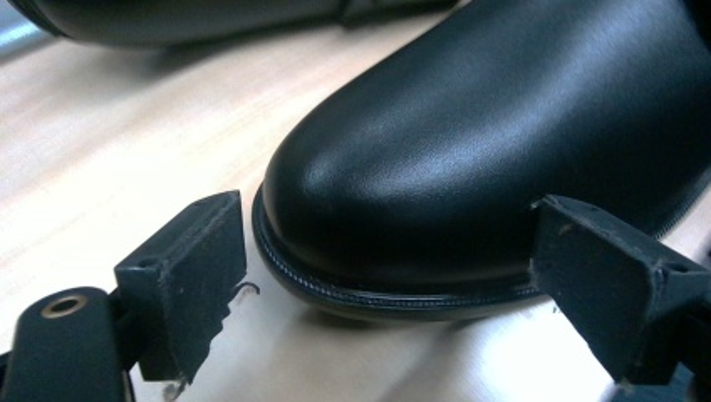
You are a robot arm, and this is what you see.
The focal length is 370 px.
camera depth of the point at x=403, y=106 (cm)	10.0
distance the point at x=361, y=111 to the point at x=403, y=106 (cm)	1.2
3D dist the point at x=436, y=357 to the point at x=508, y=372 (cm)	2.3
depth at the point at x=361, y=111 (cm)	10.2
